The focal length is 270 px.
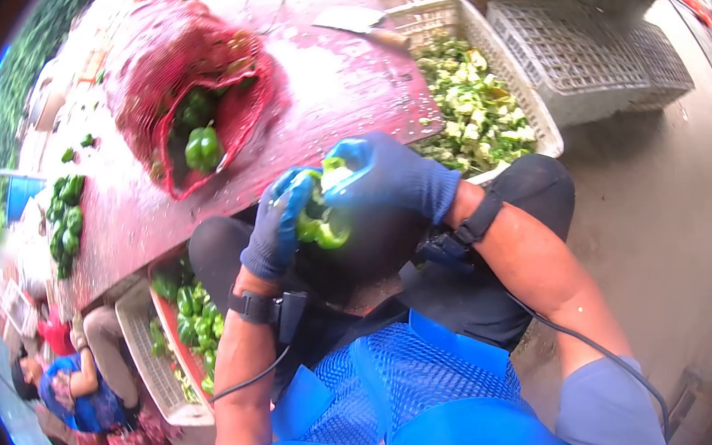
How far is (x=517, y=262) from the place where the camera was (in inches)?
9.75

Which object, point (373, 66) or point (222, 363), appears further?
point (373, 66)

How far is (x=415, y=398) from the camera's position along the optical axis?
8.25 inches

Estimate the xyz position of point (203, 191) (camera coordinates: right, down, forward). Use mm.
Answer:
(-330, -71, 521)

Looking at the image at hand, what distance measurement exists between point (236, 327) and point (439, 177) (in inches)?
11.60

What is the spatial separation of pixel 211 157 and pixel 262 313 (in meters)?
0.334

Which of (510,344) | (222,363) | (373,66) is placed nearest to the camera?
(222,363)

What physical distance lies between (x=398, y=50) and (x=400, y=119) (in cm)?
15.3

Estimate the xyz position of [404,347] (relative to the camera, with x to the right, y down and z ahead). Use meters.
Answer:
(0.050, 0.131, 0.260)

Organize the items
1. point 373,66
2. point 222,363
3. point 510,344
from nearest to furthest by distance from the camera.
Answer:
point 222,363, point 510,344, point 373,66

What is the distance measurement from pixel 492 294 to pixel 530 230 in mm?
109

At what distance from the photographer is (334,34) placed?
0.483m

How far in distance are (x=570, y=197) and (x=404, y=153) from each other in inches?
8.95

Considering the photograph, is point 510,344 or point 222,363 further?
point 510,344

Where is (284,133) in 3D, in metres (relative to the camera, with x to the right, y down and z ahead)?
(-0.139, -0.172, 0.491)

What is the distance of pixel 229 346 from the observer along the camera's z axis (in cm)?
29.0

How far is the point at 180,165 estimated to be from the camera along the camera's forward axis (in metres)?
0.529

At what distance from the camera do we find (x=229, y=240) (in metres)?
0.386

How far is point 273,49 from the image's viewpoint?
523mm

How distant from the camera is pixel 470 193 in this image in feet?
0.871

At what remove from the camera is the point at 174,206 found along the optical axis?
21.28 inches

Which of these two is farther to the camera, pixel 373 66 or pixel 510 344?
pixel 373 66

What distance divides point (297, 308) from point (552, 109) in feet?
2.341
